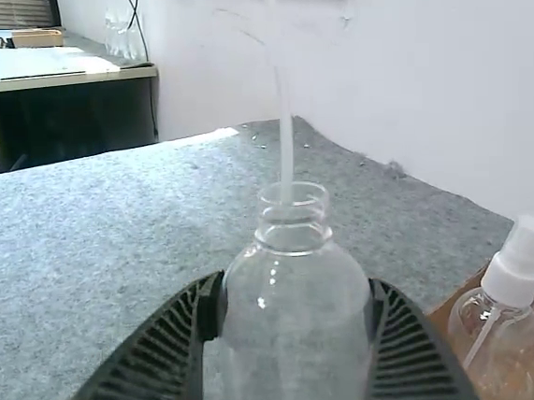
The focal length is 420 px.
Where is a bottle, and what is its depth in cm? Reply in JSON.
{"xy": [295, 308], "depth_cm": 11.1}
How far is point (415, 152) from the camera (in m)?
0.55
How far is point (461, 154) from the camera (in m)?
0.51
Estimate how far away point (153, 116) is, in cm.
127.5
